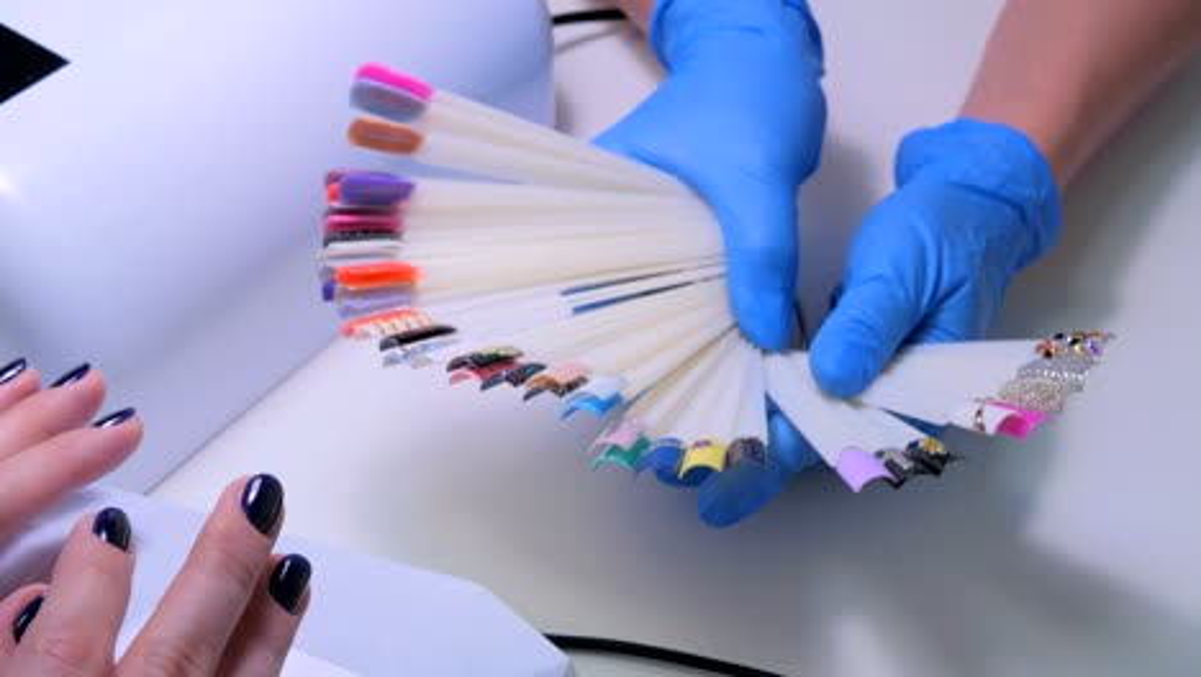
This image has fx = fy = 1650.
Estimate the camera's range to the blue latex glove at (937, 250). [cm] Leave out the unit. 63.4
